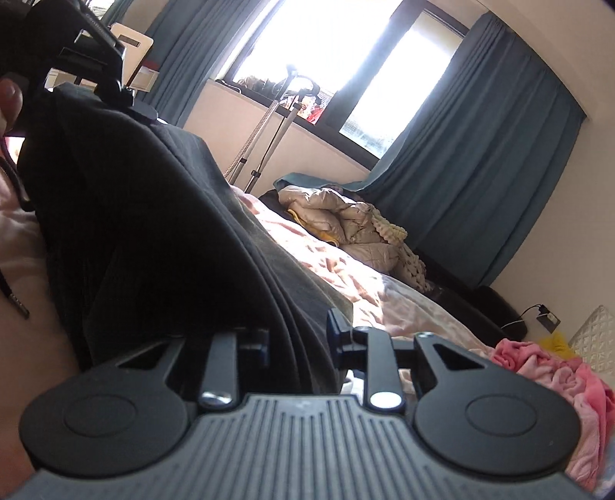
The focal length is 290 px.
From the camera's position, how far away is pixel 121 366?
62 millimetres

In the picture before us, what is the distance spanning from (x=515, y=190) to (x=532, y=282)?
2.082ft

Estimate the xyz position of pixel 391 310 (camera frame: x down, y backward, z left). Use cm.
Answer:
(12.9, -56.7, -18.9)

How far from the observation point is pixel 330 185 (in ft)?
5.186

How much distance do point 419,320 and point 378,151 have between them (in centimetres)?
147.4

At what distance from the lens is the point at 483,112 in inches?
55.48

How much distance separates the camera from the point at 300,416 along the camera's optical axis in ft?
0.167

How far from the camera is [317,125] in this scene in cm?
176.1

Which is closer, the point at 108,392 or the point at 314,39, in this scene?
the point at 108,392

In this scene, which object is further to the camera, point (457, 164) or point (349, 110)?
point (349, 110)

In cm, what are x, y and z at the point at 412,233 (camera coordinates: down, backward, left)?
(-8.8, -169.4, -69.5)

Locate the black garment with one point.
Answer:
[154, 238]

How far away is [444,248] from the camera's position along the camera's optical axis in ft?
5.624

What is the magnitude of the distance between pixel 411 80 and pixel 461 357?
81.51 inches

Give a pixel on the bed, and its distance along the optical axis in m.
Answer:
[346, 276], 0.570 m

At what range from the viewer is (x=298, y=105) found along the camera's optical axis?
4.291 ft

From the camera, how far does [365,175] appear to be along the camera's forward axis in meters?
1.700

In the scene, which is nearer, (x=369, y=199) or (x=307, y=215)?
(x=307, y=215)

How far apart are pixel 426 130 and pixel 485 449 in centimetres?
178.1
